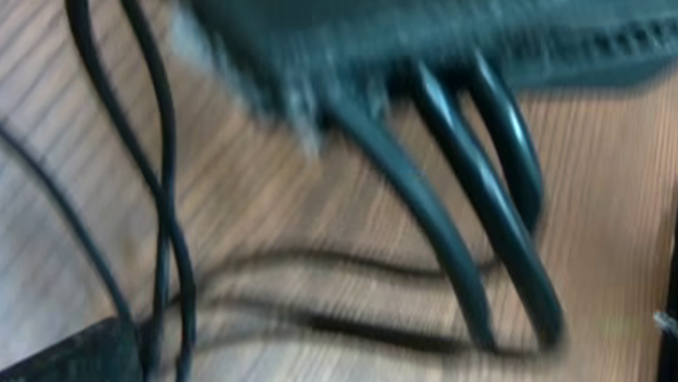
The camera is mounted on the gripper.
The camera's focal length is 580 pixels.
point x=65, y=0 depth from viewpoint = 274 mm.
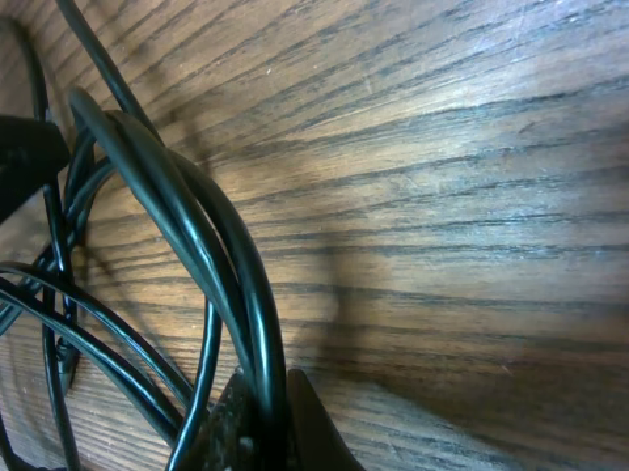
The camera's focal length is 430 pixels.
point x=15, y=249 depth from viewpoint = 190 mm.
